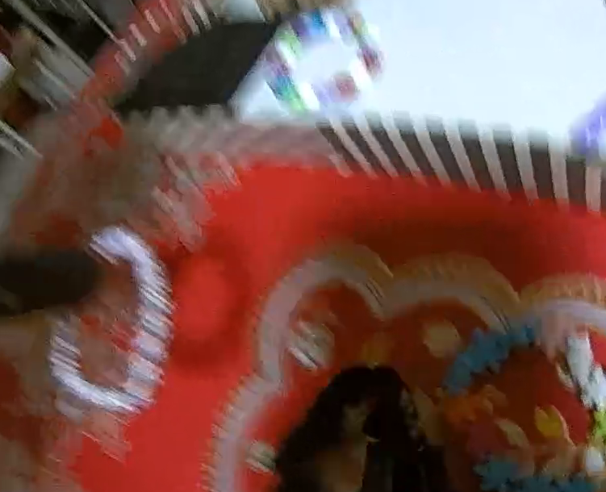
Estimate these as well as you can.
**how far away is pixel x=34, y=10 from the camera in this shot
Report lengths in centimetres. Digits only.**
191.9

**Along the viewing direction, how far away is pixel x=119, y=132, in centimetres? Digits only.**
33.7

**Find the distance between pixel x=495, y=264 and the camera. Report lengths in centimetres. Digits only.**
15.8

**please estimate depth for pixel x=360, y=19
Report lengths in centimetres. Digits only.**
26.1

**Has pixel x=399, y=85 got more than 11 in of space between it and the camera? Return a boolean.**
False

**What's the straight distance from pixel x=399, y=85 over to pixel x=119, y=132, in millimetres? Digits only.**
212

